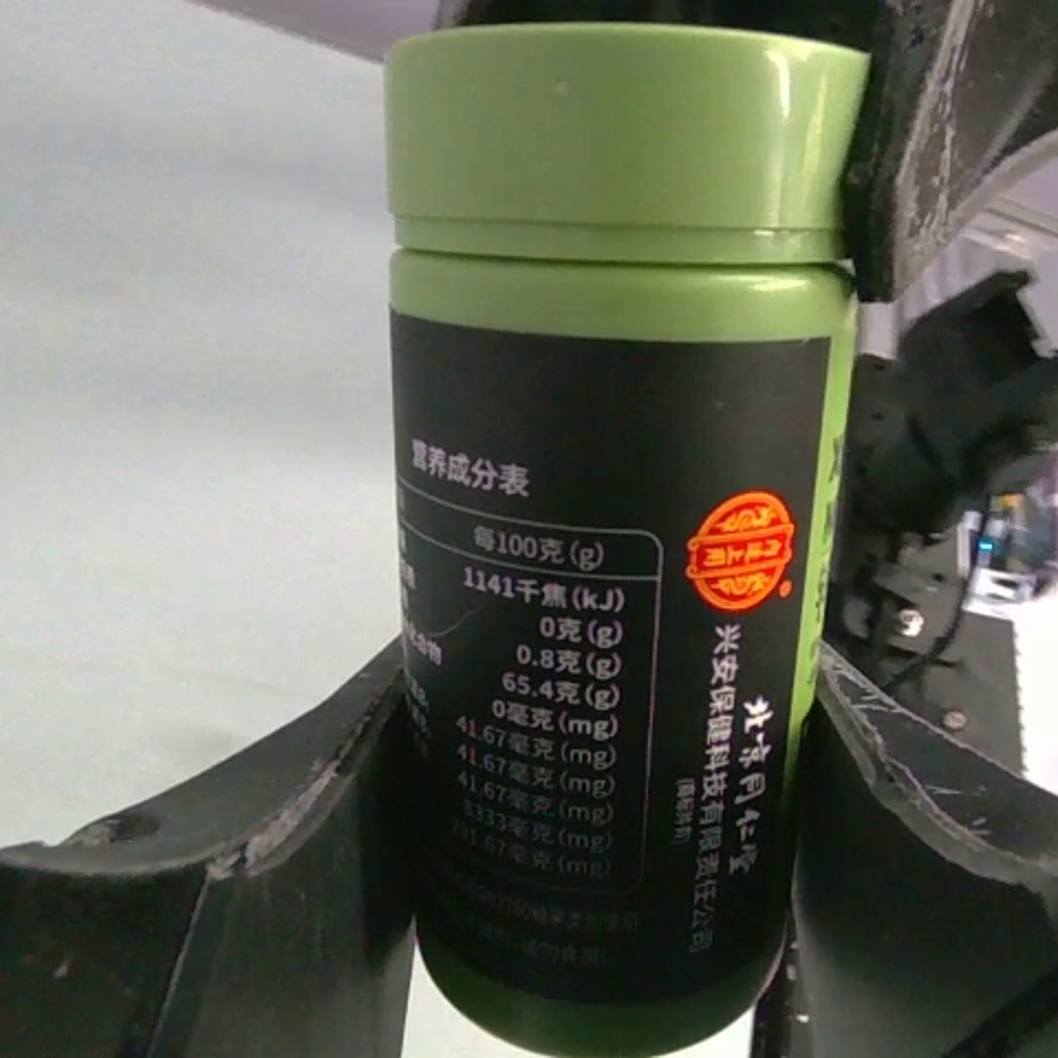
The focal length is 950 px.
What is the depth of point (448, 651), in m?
0.097
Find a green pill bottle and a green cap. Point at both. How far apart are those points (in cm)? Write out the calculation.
Green pill bottle: at (624, 307), depth ≈ 7.9 cm
Green cap: at (598, 142), depth ≈ 7.5 cm
Offset in the image plane ≈ 1.2 cm
Depth offset = 7.9 − 7.5 = 0.4 cm
Distance = √(offset in the image plane² + depth offset²) = √(1.2² + 0.4²) = 1.3 cm
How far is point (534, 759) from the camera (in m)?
0.095
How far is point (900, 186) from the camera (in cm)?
8.5
